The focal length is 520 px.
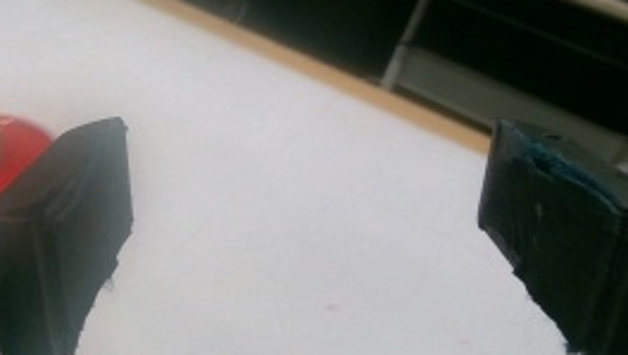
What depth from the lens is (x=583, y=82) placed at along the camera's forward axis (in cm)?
160.4

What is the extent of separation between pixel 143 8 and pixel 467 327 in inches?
17.33

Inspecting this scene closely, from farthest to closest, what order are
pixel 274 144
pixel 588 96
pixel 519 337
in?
pixel 588 96, pixel 274 144, pixel 519 337

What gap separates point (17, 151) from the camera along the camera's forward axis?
0.274 meters

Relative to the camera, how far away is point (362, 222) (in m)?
0.346

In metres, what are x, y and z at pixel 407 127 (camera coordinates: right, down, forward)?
(0.086, -0.047, 0.490)

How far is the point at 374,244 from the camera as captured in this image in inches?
13.09

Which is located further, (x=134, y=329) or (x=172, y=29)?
(x=172, y=29)

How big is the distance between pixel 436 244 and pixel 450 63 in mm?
1475

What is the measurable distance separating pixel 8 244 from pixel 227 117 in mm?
344

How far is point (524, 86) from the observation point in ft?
5.511

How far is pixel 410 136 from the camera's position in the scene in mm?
476

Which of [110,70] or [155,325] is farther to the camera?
[110,70]

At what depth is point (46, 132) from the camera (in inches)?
11.47

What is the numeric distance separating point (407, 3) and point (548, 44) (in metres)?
0.441

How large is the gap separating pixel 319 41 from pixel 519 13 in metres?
0.685

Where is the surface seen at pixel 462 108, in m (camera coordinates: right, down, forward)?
(0.491, -0.233, 1.766)

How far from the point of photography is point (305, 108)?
0.455 metres

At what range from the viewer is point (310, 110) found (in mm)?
455

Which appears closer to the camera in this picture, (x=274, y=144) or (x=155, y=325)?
(x=155, y=325)

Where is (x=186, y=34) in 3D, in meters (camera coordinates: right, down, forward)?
(-0.130, -0.145, 0.507)

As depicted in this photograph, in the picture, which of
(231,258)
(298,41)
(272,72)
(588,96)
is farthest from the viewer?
(298,41)

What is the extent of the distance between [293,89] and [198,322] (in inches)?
11.15
